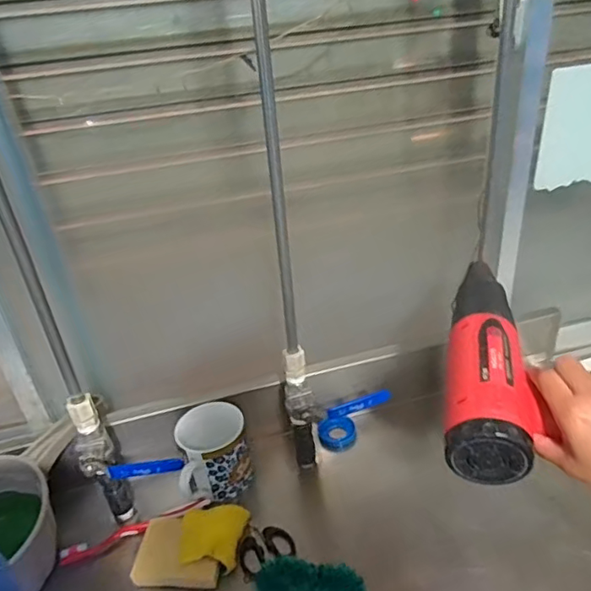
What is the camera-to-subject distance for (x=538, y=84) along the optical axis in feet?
2.28

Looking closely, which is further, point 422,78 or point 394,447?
point 422,78

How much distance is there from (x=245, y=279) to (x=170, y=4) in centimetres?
44.4

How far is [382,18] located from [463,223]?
346 millimetres

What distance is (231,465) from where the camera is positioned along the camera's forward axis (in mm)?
717

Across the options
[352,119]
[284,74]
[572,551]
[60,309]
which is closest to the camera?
[572,551]

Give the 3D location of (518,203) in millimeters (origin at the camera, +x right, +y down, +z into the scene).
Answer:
(322, -132, 776)

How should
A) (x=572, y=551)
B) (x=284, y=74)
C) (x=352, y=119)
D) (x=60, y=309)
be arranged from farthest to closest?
1. (x=352, y=119)
2. (x=284, y=74)
3. (x=60, y=309)
4. (x=572, y=551)

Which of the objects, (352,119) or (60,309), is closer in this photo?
(60,309)

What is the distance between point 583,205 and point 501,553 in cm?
90.3

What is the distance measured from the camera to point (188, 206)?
3.089ft

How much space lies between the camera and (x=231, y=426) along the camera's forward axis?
742 mm

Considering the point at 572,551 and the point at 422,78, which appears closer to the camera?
the point at 572,551

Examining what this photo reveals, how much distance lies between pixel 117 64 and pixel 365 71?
389 mm

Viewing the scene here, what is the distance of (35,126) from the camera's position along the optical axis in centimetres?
80.9

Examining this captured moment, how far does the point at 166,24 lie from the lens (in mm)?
824

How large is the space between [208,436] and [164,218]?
392 millimetres

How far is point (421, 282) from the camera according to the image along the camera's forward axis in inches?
36.19

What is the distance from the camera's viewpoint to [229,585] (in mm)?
653

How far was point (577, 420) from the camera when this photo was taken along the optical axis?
16.59 inches

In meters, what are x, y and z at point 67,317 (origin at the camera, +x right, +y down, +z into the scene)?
(-0.315, 0.031, 0.771)

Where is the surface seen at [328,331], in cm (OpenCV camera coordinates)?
(5.8, 6.3, 96.2)

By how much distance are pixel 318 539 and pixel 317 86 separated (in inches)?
28.29
